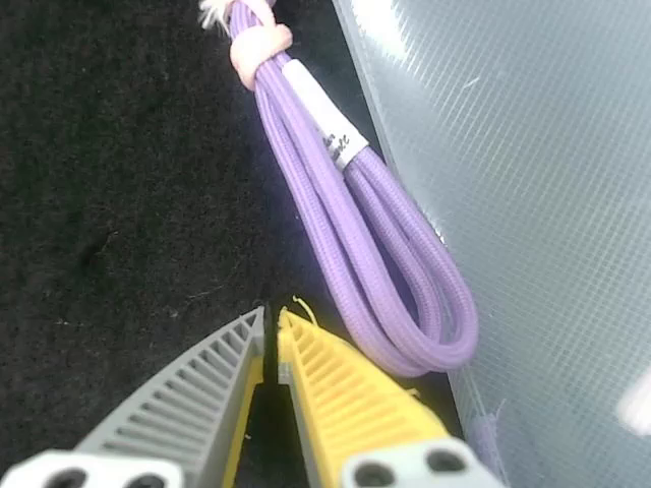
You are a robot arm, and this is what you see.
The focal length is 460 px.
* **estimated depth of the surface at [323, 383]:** 4.0 in.
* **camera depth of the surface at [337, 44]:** 5.6 in.
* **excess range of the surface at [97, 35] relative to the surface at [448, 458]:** 2.4 in.
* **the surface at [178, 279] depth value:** 5.3 in.
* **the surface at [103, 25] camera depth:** 5.4 in.
